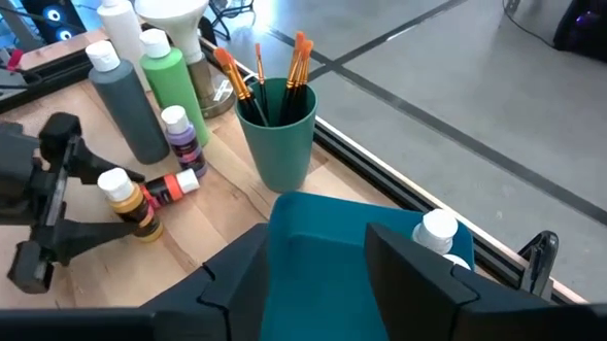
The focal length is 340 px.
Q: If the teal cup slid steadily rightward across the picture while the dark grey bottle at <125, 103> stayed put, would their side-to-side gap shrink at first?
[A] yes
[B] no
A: B
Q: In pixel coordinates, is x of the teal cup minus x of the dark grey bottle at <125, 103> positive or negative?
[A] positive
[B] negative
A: A
